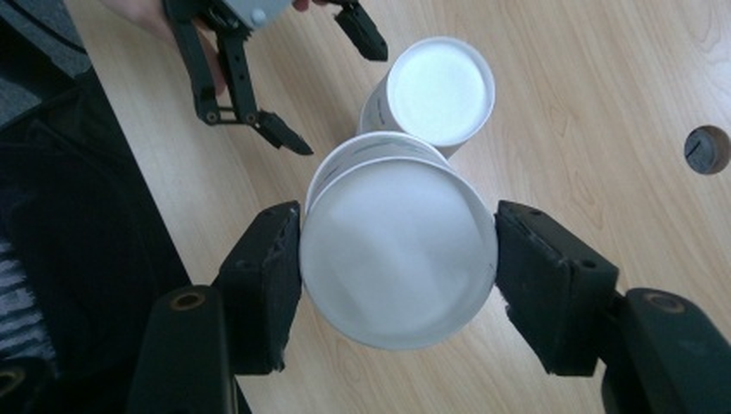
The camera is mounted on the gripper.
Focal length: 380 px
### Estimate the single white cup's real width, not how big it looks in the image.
Roughly 4.9 centimeters.

